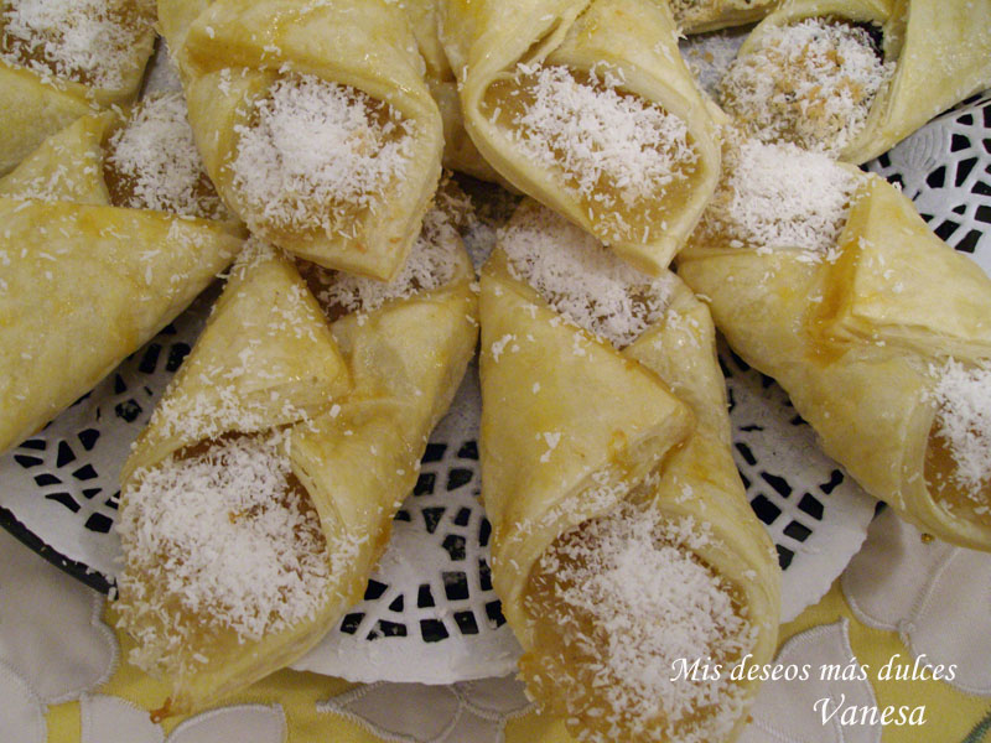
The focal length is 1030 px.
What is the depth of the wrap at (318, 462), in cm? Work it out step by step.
Edges: (440, 207), (202, 710)
Physical size ~ 12.5 cm
Apparent size = sqrt((440 - 202)**2 + (710 - 207)**2) = 556 px
Depth = focal length * physical size / apparent size = 1030 * 12.5 / 556 = 23.2 cm
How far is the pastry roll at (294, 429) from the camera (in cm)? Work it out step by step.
Edges: (436, 208), (199, 710)
Physical size ~ 12.4 cm
Apparent size = sqrt((436 - 199)**2 + (710 - 208)**2) = 555 px
Depth = focal length * physical size / apparent size = 1030 * 12.4 / 555 = 23.0 cm
